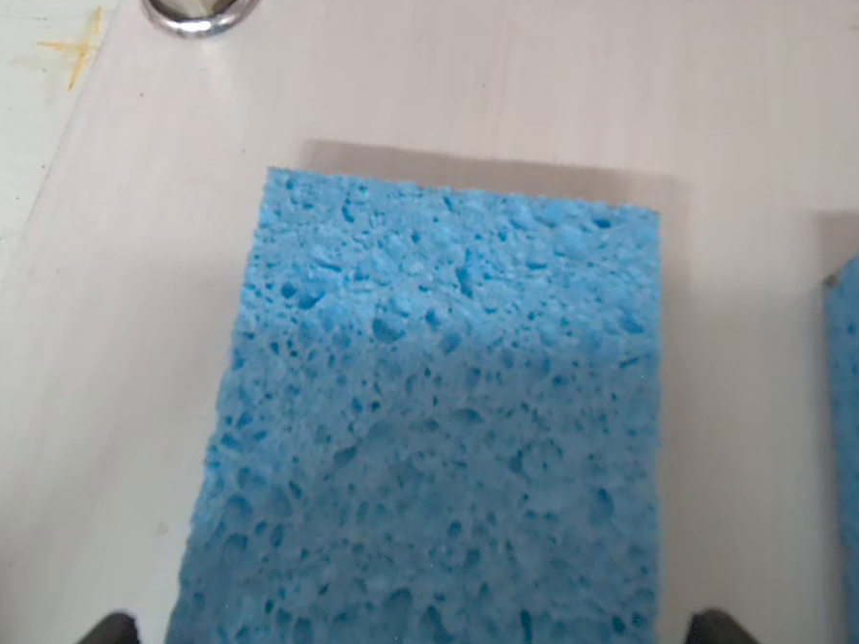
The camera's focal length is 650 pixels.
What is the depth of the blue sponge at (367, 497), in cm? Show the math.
Physical size ~ 7.3 cm
Opposite edges: (200, 497), (656, 499)
Size in the image = sqrt((656 - 200)**2 + (499 - 497)**2) = 456 px
Distance = focal length * physical size / size in the image = 650 * 7.3 / 456 = 10.4 cm
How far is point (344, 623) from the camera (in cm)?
10.0
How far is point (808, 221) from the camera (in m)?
0.137
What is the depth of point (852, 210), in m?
0.137
